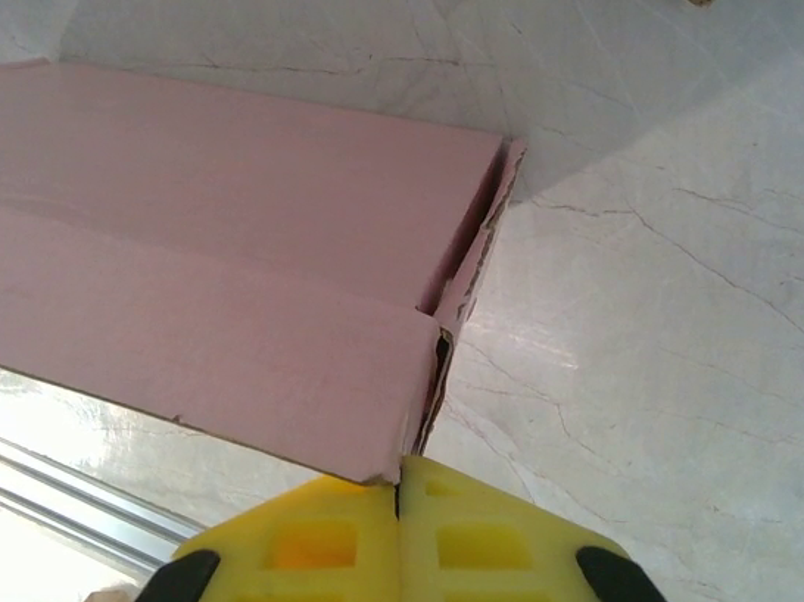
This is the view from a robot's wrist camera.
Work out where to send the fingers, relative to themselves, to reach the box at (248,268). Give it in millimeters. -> Travel 27 mm left, 25 mm up and 29 mm forward.
